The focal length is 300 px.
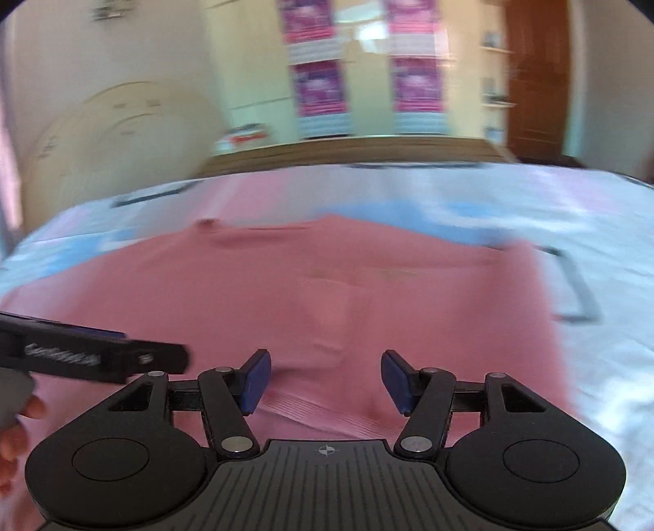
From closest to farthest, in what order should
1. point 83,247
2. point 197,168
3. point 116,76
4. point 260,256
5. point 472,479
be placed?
point 472,479 → point 260,256 → point 83,247 → point 116,76 → point 197,168

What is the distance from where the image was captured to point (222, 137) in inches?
82.27

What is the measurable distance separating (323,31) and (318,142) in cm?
94.0

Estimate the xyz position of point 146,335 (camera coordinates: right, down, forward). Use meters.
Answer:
(-0.184, 0.054, 0.266)

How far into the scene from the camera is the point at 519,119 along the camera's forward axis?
2.156m

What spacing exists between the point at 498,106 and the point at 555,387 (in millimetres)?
2750

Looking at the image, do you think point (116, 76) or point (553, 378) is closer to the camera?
point (553, 378)

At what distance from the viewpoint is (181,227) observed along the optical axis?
0.431 m

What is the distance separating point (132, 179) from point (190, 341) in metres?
1.425

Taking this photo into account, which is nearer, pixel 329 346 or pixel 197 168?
pixel 329 346

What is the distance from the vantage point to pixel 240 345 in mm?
245

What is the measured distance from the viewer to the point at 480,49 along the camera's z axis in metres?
1.543

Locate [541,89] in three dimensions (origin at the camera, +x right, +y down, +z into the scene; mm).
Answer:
(2031, -1830, 1888)

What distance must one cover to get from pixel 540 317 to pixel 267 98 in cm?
246.5

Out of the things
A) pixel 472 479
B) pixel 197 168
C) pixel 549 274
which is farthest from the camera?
pixel 197 168

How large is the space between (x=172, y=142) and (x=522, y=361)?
1.935m

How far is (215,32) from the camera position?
5.448 feet

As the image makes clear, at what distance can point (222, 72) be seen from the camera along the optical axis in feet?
6.278

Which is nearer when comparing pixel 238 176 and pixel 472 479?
pixel 472 479

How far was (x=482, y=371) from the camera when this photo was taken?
193 millimetres

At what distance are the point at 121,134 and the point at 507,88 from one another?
298.5cm

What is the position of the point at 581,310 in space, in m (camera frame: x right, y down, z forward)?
(0.236, 0.026, 0.208)

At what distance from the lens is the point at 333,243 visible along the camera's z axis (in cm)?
32.9
